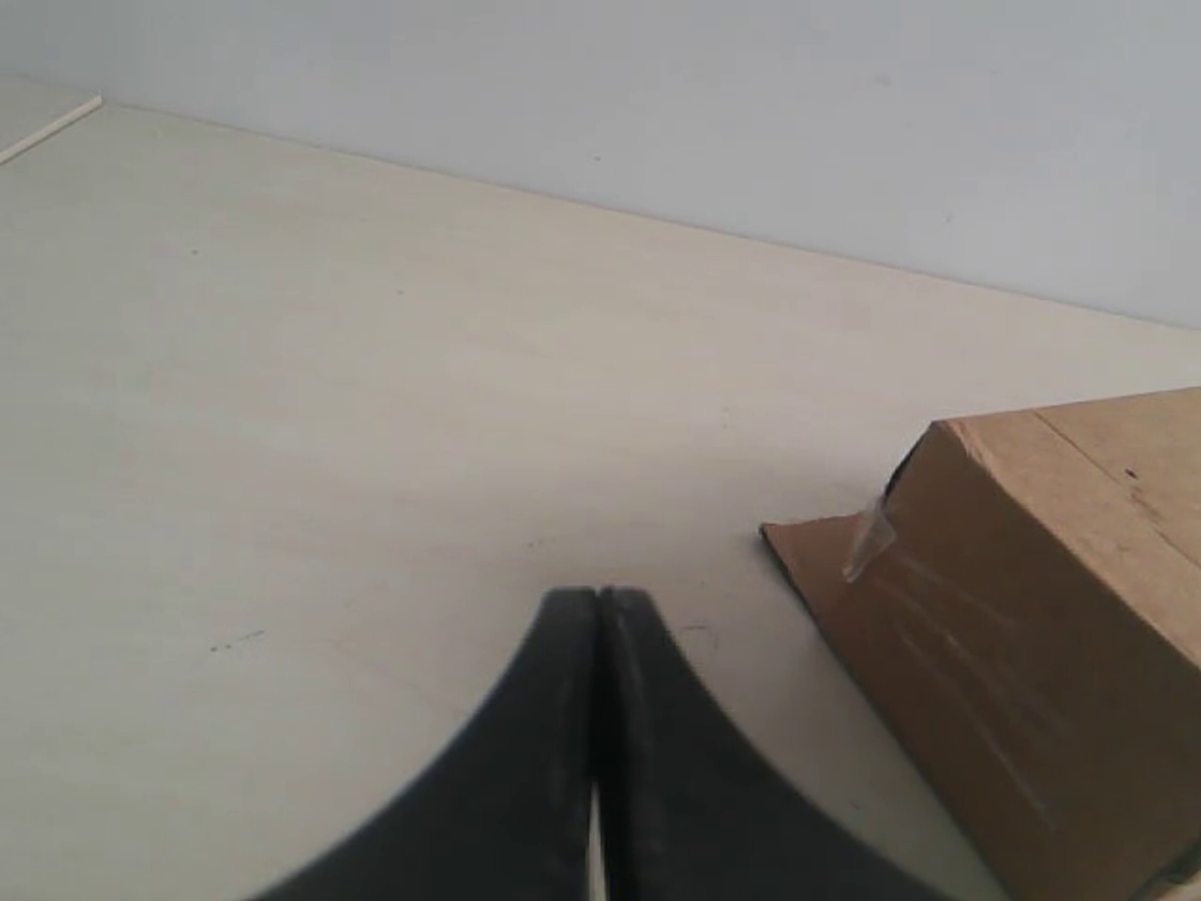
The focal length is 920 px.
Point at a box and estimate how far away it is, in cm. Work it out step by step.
Pixel: (1010, 605)
Opposite edges: (982, 417), (982, 853)
Apparent size = 853 − 417 = 436 px
Real size ≈ 14.1 cm
Distance from the camera = focal length × real size / apparent size = 920 × 14.1 / 436 = 29.8 cm
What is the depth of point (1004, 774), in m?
0.290
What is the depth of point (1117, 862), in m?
0.257
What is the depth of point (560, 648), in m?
0.097
